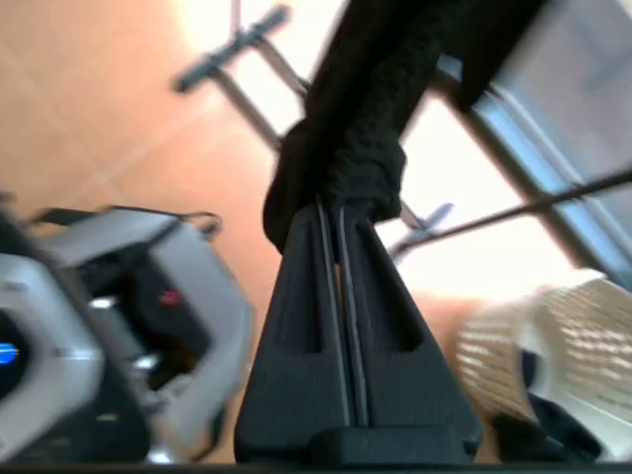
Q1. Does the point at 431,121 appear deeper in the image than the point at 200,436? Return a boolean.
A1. true

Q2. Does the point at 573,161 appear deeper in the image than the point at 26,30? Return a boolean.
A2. true

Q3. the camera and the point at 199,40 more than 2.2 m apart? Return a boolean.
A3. false

